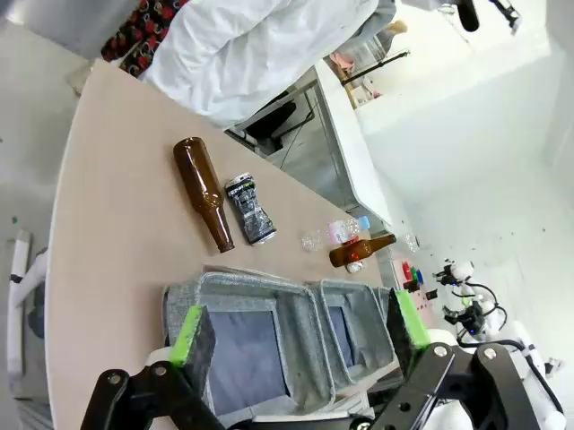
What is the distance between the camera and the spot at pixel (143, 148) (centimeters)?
The camera sees the spot at pixel (143, 148) at a depth of 47.0 centimetres.

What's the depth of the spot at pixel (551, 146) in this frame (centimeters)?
The camera sees the spot at pixel (551, 146) at a depth of 242.1 centimetres.

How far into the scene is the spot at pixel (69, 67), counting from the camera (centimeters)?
The z-distance from the camera to the spot at pixel (69, 67) is 124.2 centimetres.

